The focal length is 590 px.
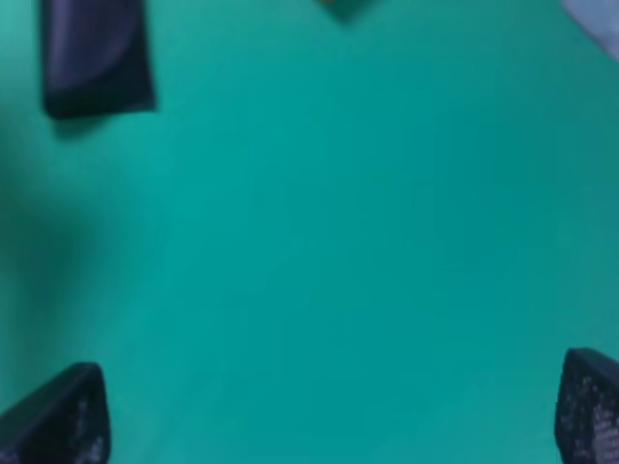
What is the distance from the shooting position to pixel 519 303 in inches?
18.08

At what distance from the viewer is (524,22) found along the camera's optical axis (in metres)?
0.516

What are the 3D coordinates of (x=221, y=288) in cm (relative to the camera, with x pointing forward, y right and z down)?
(40.8, -6.2, 3.9)

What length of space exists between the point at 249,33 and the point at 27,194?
0.198 metres

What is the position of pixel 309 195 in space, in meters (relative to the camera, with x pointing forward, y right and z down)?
(0.437, -0.001, -0.028)

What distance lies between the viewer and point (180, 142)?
42.2cm

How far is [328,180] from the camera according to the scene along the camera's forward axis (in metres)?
0.443

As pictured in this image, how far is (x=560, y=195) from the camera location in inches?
19.22

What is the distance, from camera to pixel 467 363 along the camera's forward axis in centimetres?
43.8

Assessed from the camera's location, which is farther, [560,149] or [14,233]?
[560,149]

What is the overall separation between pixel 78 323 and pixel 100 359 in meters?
0.027

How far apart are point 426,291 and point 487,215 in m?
0.083

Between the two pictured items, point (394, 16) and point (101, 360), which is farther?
point (394, 16)

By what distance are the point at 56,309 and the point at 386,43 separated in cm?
31.8

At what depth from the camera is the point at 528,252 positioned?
470mm

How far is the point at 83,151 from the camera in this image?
405 millimetres

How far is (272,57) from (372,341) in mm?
227

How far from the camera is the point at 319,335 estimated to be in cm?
41.7

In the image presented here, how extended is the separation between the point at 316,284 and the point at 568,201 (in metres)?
0.226

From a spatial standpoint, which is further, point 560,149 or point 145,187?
point 560,149

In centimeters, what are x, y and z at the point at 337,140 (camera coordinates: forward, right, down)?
(45.1, 1.9, -7.1)
